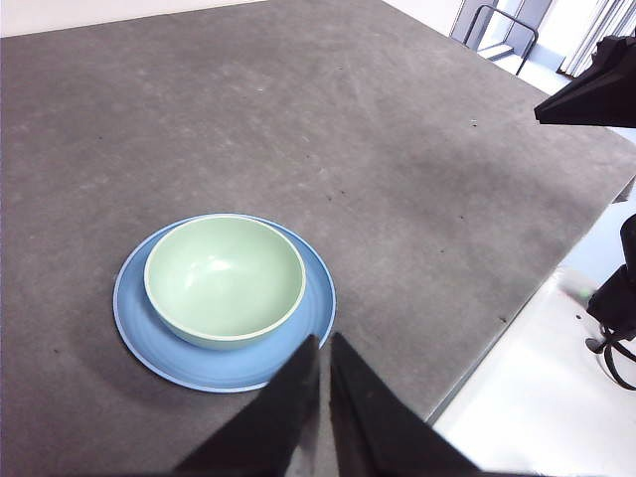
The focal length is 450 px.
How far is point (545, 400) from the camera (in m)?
0.44
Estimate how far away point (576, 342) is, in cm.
50.1
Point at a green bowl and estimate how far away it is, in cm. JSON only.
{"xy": [224, 275], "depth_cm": 45.2}
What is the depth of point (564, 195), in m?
0.71
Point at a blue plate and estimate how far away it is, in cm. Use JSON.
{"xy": [193, 367], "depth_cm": 38.5}
